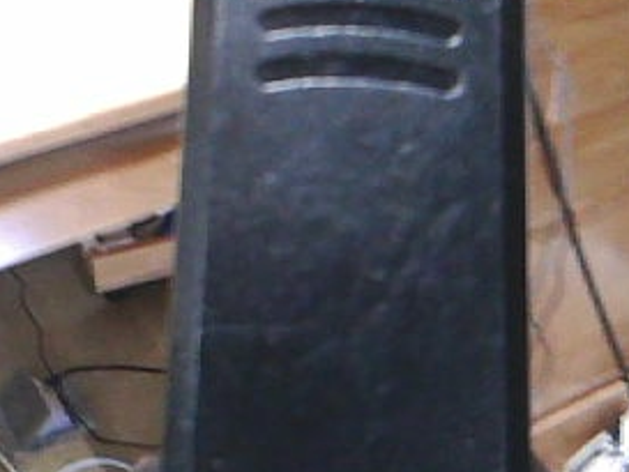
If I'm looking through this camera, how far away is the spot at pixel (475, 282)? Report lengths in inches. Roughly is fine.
It's roughly 4 in from the lens.
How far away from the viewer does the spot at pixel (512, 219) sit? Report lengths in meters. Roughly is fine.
It's about 0.11 m away.
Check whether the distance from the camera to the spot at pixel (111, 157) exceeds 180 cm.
no
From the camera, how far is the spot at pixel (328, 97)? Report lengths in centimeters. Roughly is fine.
11 cm, roughly.
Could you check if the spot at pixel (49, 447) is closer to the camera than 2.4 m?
yes
